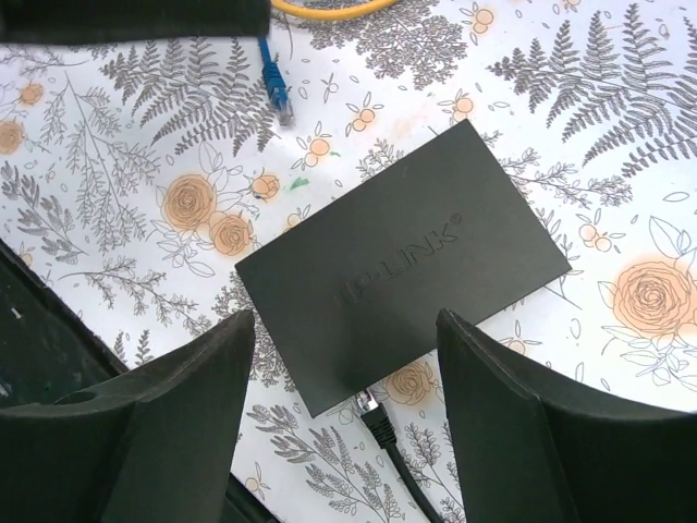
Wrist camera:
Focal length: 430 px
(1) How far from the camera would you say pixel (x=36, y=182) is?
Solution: Around 12.8 inches.
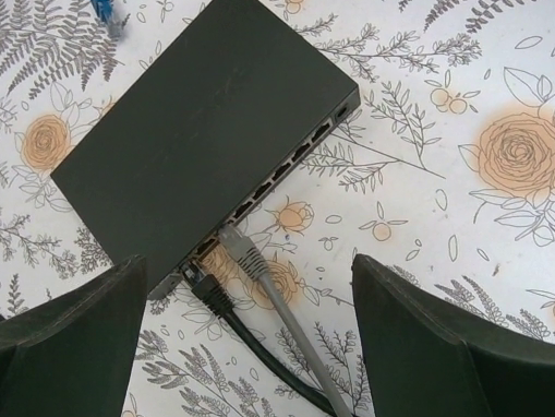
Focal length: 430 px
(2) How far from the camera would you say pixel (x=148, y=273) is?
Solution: Around 8.8 inches.
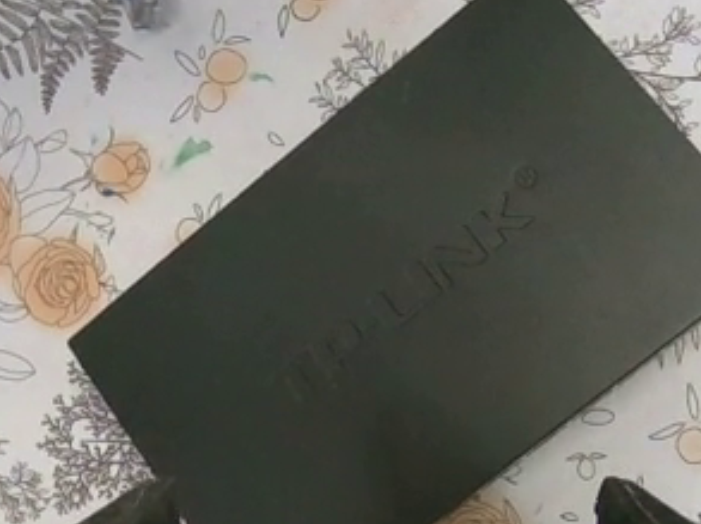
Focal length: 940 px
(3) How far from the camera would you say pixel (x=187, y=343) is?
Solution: Around 9.8 inches.
